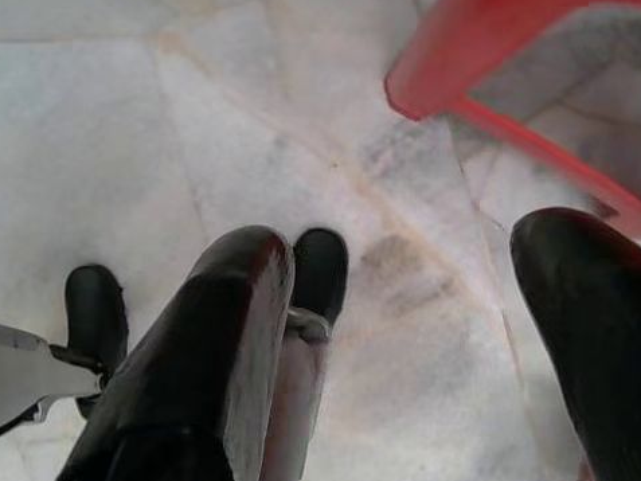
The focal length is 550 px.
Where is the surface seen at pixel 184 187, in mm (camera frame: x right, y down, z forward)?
(-164, -64, 662)

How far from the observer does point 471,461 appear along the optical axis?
65.4cm

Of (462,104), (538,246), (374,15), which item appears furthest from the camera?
(374,15)

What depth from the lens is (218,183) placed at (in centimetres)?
65.9

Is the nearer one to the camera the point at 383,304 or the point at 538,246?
the point at 538,246

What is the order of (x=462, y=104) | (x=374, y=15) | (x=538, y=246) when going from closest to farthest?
(x=538, y=246), (x=462, y=104), (x=374, y=15)

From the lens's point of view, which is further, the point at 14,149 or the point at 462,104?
the point at 14,149

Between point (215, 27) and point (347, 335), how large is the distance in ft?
1.311

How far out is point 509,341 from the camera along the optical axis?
64.2 cm

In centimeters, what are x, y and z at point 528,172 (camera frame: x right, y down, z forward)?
(24.3, -7.9, 62.9)

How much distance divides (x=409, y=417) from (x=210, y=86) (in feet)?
1.523

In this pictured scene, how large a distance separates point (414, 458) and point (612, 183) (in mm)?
391

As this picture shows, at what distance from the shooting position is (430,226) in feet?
2.119

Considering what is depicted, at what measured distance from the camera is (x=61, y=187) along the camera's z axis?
0.673 metres

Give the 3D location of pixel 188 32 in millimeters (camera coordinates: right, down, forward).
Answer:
(-156, -246, 646)

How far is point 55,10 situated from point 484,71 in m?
0.531

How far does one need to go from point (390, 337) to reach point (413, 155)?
0.220 metres

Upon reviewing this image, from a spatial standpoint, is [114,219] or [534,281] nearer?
[534,281]

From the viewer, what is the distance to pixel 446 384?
2.139 feet

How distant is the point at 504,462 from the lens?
0.650m

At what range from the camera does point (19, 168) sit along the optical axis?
675 mm

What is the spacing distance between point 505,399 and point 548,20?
19.14 inches

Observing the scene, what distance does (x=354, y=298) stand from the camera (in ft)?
2.165
